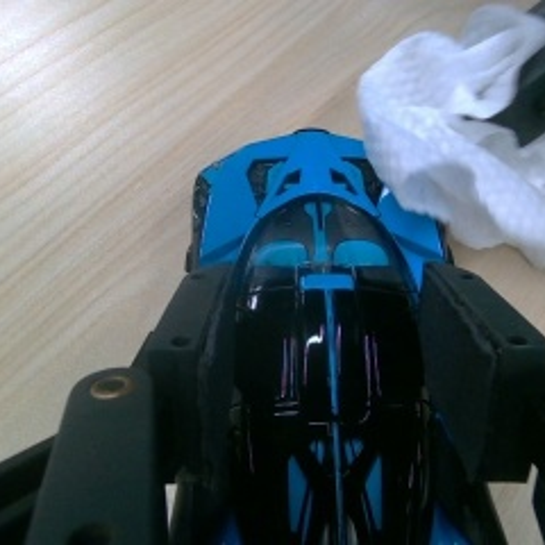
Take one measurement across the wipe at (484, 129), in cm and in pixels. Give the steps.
True size ≈ 7.3 cm
Edges: (446, 37), (541, 267)
Size in the image = √((541 - 446)² + (267 - 37)²) = 249 px
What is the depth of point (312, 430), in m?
0.08
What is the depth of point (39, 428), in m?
0.13
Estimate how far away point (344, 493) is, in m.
0.09
